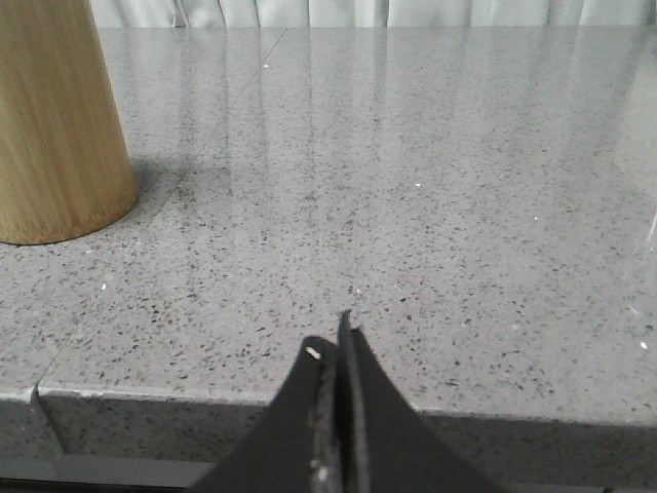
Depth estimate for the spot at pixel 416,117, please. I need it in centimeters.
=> 40.8 cm
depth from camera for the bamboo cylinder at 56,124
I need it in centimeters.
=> 23.7 cm
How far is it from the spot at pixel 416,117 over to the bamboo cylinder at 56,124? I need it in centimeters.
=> 26.5 cm
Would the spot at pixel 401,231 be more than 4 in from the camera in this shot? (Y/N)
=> Y
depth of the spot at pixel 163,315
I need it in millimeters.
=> 215 mm
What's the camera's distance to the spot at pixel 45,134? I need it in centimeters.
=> 23.6 cm
